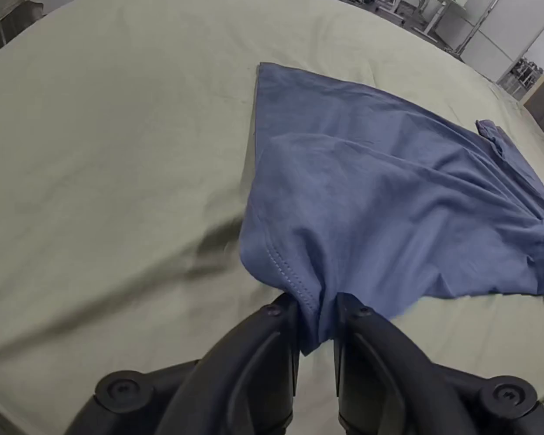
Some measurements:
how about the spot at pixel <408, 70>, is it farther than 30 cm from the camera Yes.
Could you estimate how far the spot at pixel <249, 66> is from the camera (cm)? 30.6 cm.
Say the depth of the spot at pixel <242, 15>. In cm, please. 39.9 cm.
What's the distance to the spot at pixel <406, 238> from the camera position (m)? 0.208 m.
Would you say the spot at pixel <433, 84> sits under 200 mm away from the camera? No.
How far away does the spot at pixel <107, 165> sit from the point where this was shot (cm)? 19.9 cm.
